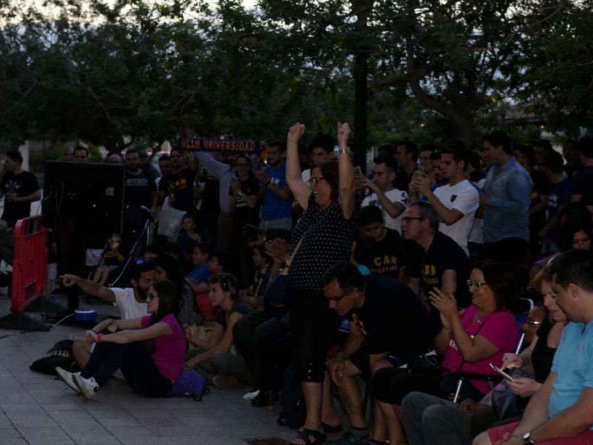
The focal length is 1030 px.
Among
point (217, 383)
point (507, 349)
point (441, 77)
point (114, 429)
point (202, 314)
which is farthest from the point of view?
point (441, 77)

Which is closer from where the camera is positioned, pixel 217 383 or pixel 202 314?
pixel 217 383

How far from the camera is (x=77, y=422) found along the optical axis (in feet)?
25.0

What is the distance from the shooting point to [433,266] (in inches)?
300

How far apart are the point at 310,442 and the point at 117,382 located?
2.53 metres

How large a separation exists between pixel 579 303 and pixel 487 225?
16.1ft

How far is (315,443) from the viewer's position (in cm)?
720

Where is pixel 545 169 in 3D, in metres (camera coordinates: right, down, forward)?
(2.73, -0.58, 11.27)

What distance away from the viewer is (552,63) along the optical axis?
11.0m

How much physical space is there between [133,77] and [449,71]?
948cm

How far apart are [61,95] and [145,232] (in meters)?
8.06

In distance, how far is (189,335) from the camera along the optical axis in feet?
31.2

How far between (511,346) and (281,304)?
2561 millimetres

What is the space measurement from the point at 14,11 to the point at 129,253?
10.3 m

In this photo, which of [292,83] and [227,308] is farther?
[292,83]

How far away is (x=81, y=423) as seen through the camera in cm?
761

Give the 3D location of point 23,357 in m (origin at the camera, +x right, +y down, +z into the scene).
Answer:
(-2.67, 1.32, 10.00)

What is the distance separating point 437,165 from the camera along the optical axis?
10239mm

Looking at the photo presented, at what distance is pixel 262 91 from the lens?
39.7ft

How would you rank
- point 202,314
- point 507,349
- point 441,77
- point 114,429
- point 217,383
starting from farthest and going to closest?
point 441,77, point 202,314, point 217,383, point 114,429, point 507,349

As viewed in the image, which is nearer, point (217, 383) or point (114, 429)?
point (114, 429)

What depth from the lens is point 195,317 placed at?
1069cm

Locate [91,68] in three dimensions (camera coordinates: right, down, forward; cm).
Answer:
(-403, -303, 2018)
